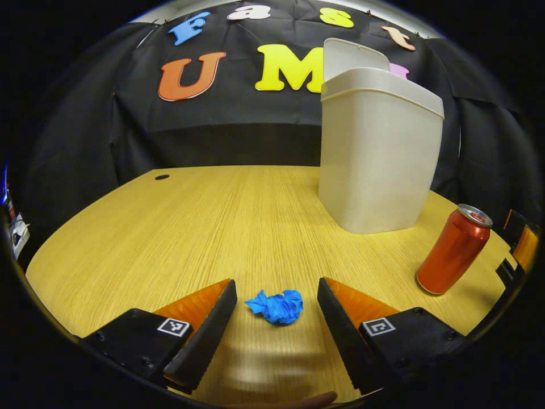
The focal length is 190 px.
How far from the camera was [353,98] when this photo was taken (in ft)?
0.604

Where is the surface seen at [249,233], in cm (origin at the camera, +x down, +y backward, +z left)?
(4.7, -25.9, 3.4)

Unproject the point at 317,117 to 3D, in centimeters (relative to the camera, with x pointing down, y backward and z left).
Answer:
(-36.8, -58.6, -16.2)

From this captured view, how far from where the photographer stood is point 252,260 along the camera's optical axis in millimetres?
203

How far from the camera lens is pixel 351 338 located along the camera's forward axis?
2.55 inches

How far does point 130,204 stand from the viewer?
1.124ft

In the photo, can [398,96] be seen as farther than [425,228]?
No

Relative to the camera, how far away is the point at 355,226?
10.22 inches

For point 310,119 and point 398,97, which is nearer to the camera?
point 398,97

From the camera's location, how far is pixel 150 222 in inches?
10.70

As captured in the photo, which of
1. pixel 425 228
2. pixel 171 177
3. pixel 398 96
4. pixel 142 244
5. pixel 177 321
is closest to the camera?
pixel 177 321

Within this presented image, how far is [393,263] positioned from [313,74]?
726 millimetres

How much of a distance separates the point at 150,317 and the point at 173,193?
396 millimetres

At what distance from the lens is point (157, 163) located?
0.666m

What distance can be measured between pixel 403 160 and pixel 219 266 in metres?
0.294

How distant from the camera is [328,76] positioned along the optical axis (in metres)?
0.303

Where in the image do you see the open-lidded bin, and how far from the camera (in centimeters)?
(378, 153), 20.4 centimeters

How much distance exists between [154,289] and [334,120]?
363mm
